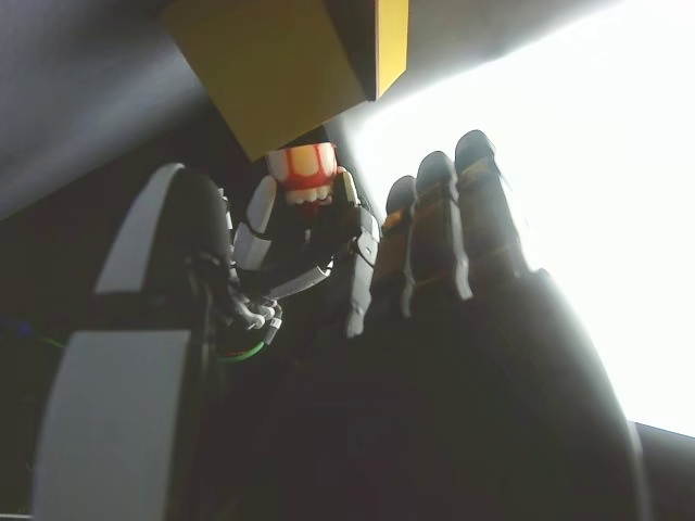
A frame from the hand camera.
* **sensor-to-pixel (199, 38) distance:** 21.1 centimetres.
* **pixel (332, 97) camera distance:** 21.5 centimetres.
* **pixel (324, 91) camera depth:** 21.4 centimetres.
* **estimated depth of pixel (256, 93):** 22.1 centimetres.
